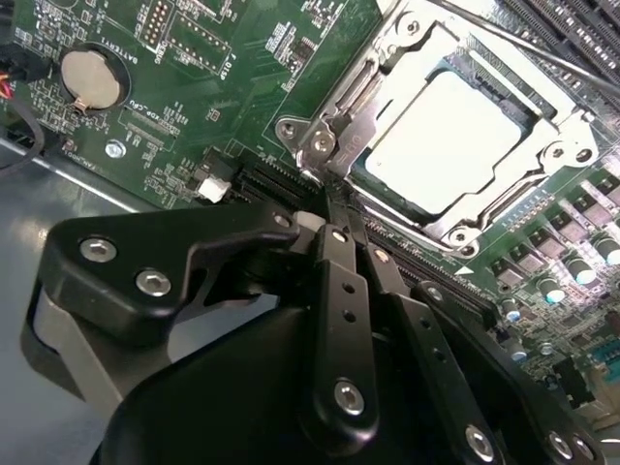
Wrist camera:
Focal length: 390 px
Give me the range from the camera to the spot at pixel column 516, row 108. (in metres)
0.130 m
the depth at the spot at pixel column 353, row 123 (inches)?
5.2 in
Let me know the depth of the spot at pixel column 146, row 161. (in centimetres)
15.4 cm
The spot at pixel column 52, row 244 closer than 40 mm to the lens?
no
